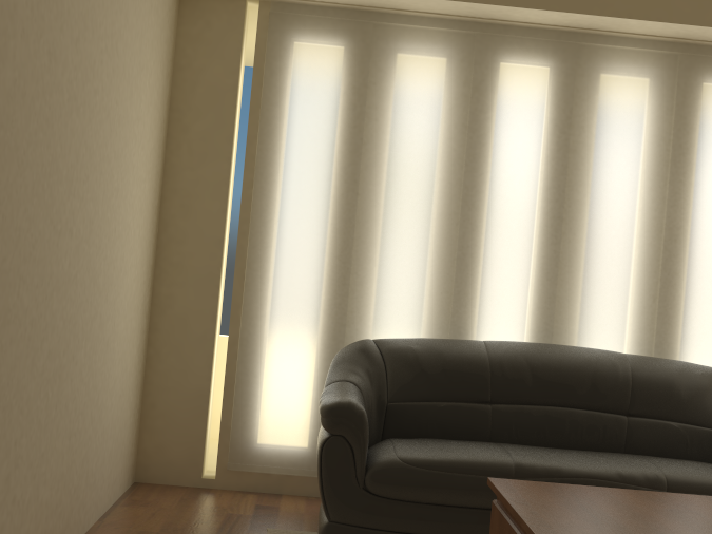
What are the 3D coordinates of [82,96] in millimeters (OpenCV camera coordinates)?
(-955, -595, 3281)

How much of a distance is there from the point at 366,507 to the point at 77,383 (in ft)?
4.21

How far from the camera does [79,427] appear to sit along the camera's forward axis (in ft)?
12.0

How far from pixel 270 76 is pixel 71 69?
194 centimetres

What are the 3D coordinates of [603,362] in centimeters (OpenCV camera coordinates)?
(123, 47, 464)

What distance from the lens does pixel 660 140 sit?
5017mm

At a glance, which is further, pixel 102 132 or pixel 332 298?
pixel 332 298

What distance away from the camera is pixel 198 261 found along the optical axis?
16.2ft

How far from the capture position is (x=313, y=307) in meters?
4.94

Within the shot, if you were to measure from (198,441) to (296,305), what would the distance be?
0.88 m

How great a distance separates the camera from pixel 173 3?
15.8ft

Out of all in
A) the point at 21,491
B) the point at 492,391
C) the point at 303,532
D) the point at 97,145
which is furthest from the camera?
the point at 492,391

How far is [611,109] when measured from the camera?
16.4 ft

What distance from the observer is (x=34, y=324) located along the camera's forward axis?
9.71 ft

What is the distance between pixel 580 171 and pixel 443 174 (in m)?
0.74

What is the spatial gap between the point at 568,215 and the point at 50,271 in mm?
2883

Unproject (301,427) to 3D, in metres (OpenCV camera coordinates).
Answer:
(-0.29, 0.85, 4.92)

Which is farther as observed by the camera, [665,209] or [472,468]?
[665,209]

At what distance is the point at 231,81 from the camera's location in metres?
4.96

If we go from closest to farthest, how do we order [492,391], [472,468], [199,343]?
[472,468], [492,391], [199,343]

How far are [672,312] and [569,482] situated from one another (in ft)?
4.92

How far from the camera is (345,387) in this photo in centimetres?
432
